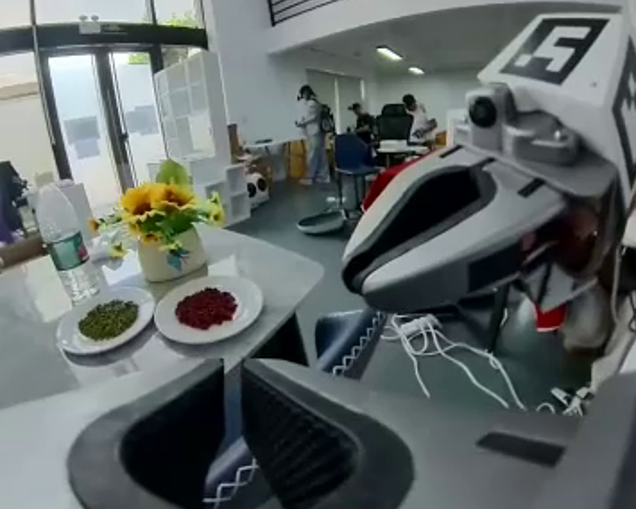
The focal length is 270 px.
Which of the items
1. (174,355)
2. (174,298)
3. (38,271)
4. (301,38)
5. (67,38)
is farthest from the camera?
(301,38)

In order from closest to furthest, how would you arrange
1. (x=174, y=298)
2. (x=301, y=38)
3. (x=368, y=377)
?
(x=174, y=298) < (x=368, y=377) < (x=301, y=38)

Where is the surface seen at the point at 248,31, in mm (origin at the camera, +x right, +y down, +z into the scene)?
(-957, -3802, 3624)

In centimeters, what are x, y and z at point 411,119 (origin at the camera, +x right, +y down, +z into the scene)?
(131.6, -174.4, 344.2)

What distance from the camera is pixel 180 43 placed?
115.29 inches

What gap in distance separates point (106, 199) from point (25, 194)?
1.142m

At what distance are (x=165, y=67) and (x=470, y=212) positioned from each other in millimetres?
4411

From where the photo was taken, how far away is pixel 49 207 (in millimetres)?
274

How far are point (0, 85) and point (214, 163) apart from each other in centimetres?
275.5

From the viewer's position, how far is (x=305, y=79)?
503.1 cm

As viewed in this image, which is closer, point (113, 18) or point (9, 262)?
point (9, 262)

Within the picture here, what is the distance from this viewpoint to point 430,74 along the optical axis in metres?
5.941

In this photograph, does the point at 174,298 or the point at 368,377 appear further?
the point at 368,377

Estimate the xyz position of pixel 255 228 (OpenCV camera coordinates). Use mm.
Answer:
(-629, -262, 2710)

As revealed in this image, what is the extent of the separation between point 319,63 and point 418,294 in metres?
6.645

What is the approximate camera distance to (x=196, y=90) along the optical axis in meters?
2.425

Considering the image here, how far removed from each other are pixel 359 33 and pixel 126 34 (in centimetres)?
360.1

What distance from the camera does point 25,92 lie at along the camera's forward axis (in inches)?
60.64

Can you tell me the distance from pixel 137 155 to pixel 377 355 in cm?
364.0

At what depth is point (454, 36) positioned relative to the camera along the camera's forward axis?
396.2cm

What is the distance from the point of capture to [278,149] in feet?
15.219

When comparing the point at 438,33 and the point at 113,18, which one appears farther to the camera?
the point at 438,33

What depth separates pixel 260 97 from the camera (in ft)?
13.667
